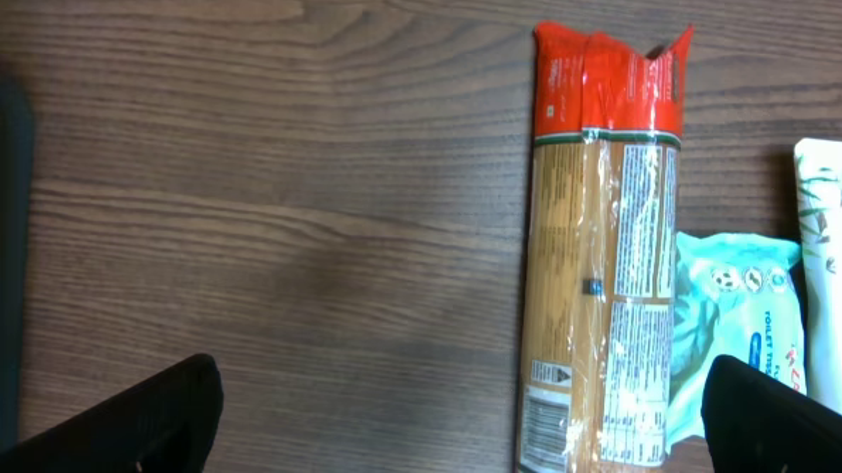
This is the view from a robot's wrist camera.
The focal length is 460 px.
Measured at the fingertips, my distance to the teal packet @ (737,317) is 0.211 meters.
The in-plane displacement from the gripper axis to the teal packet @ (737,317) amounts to 0.150 meters right and 0.081 meters down.
